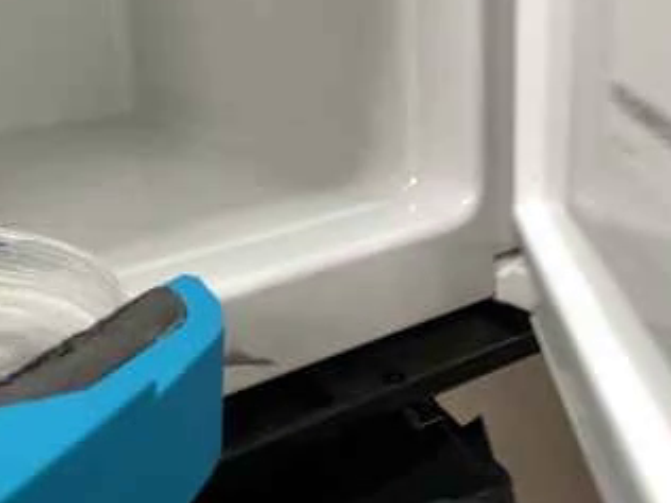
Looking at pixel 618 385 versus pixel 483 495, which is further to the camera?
pixel 483 495

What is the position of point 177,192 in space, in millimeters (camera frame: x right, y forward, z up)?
(-62, 371, 23)

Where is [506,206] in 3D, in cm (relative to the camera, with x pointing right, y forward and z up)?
(6.0, 34.0, 1.6)

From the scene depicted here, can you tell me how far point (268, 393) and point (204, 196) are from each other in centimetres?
9.7

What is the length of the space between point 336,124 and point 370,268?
3.68 inches

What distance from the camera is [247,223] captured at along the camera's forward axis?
1.087 ft

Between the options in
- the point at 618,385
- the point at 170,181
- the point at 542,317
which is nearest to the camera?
the point at 618,385

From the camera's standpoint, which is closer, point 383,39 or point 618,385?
point 618,385

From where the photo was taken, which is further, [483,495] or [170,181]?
[170,181]

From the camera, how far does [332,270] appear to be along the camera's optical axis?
0.977 feet

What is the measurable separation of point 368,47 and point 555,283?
14.9 cm

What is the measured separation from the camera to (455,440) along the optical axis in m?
0.329

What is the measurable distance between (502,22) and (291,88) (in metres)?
0.112

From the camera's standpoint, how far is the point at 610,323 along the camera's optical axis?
8.57 inches

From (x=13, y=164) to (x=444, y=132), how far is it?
200 millimetres

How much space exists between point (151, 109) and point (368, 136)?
16.7cm

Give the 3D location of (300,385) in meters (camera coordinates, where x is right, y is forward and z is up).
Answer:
(-0.011, 0.308, -0.043)

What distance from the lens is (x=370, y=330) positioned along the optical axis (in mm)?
313

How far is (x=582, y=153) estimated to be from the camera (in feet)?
0.878

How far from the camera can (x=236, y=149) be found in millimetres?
435

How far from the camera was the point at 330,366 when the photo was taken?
31.9 cm

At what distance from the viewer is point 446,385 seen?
0.322 metres

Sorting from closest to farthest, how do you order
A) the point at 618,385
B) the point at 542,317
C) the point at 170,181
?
the point at 618,385
the point at 542,317
the point at 170,181
